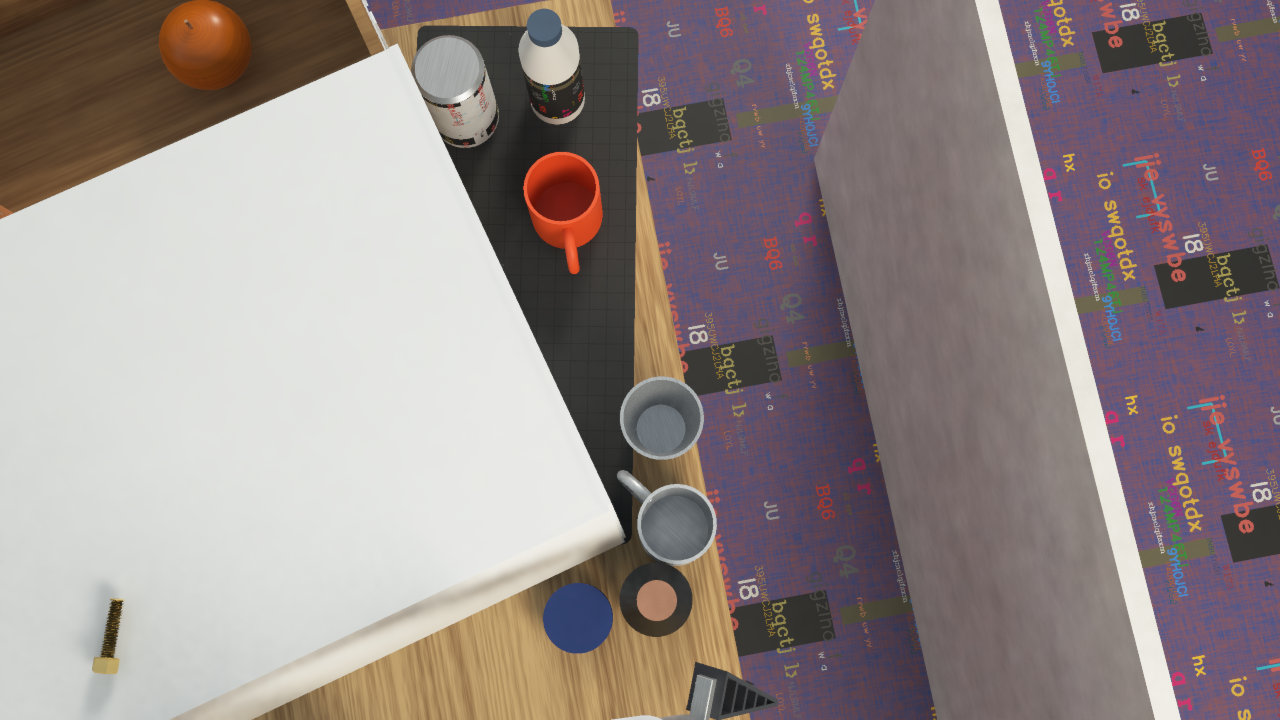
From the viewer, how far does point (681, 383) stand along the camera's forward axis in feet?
3.678

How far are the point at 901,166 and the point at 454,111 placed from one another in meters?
0.567

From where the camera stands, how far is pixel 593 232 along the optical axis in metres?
1.216

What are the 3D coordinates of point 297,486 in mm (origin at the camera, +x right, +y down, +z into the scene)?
(-194, 72, 716)

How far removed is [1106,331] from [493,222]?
1105 mm

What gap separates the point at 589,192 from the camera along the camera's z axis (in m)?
1.233

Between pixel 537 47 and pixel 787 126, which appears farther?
pixel 787 126

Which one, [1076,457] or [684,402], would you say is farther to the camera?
[684,402]

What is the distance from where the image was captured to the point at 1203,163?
197.3cm

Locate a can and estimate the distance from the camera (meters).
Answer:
(456, 90), 1.128 meters

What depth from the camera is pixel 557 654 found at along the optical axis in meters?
1.159

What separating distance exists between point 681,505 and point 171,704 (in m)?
0.570

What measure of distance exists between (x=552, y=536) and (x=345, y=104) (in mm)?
287

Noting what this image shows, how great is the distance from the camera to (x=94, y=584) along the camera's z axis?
0.707m

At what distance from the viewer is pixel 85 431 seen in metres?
0.723

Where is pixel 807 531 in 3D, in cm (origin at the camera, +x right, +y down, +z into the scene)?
(24.9, 25.5, 187.5)

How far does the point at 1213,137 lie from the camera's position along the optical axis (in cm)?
198.1

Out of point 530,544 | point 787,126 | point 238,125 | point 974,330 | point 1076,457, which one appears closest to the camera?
point 530,544

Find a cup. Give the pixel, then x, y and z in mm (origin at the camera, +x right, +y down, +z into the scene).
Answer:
[661,418], at (20, 55, 1193)
